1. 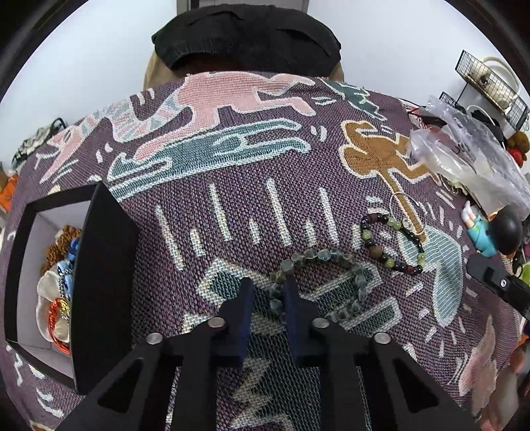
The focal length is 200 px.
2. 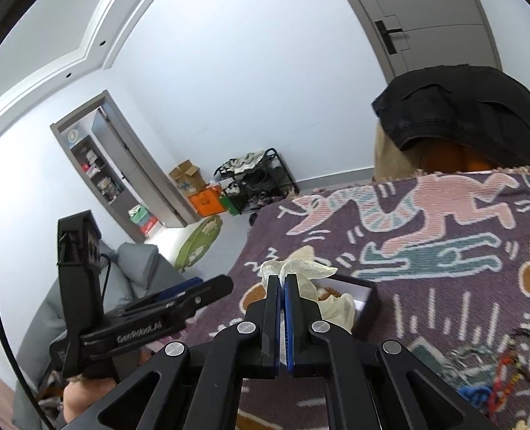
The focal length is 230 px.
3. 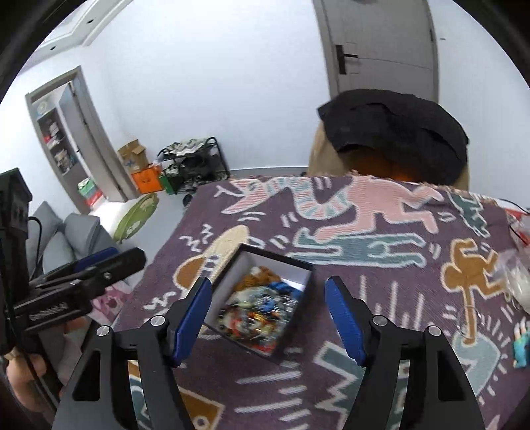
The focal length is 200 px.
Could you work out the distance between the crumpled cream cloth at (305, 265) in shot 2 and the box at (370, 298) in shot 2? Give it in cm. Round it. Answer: Roughly 12 centimetres in a straight line.
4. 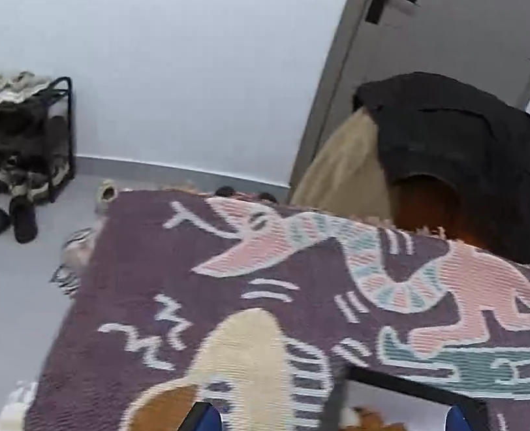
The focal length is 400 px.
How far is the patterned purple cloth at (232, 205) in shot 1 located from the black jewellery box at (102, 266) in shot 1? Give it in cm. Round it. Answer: My estimate is 10 centimetres.
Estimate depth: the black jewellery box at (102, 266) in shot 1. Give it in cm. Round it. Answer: 8 centimetres, roughly.
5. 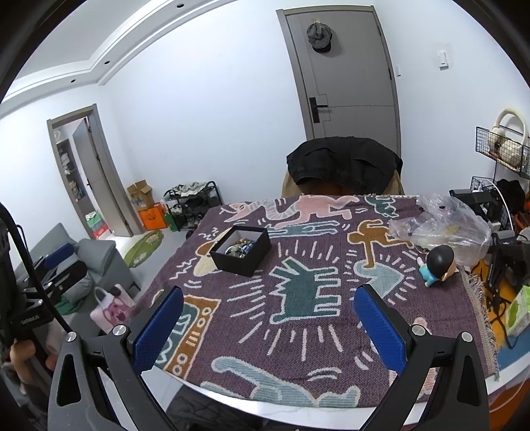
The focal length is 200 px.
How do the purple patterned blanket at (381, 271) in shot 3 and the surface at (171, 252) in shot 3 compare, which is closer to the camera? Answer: I'd say the purple patterned blanket at (381, 271) in shot 3.
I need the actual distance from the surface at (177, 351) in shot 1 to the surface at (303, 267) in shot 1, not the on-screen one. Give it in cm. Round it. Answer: Looks like 10 centimetres.
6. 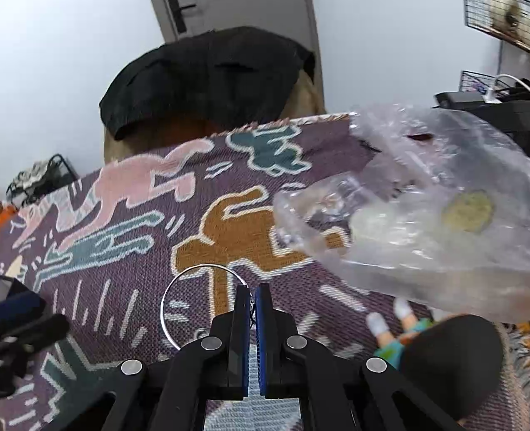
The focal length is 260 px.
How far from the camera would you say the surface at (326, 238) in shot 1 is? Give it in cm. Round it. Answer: 15 centimetres.
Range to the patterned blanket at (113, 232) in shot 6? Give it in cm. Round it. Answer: 29 centimetres from the camera.
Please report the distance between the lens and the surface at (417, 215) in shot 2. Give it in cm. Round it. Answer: Approximately 32 centimetres.
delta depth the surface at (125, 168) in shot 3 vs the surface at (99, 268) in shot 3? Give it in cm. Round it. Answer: 195 centimetres, approximately.
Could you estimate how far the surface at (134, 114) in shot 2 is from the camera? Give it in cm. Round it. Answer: Roughly 224 centimetres from the viewpoint.
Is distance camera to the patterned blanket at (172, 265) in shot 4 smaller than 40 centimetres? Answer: yes
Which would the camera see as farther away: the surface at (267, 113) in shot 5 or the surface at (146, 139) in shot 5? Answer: It would be the surface at (146, 139) in shot 5.
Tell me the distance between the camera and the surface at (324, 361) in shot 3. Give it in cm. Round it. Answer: About 19 centimetres.
